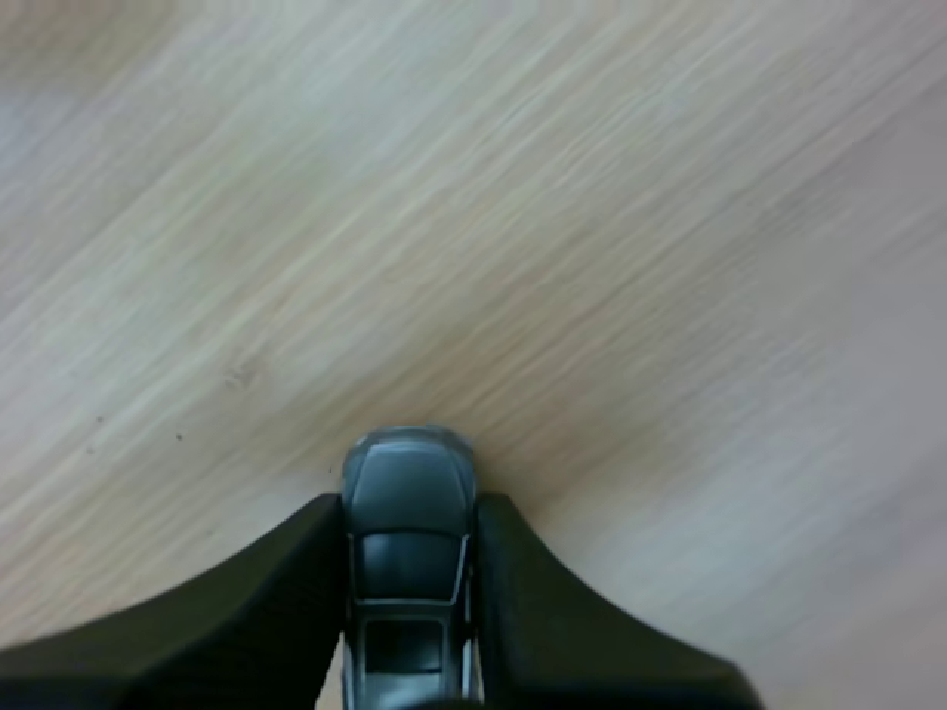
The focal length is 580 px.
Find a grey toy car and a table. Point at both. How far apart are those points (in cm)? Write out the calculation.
Grey toy car: pixel (410, 549), depth ~ 10.5 cm
Table: pixel (592, 222), depth ~ 11.7 cm
Gap in the image plane ~ 7.2 cm
Depth gap = 11.7 - 10.5 = 1.2 cm
Straight-line distance = sqrt(gap in the image plane**2 + depth gap**2) = sqrt(7.2**2 + 1.2**2) = 7.3 cm
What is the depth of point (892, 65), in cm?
11.2
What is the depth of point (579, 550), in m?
0.124
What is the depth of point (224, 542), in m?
0.127
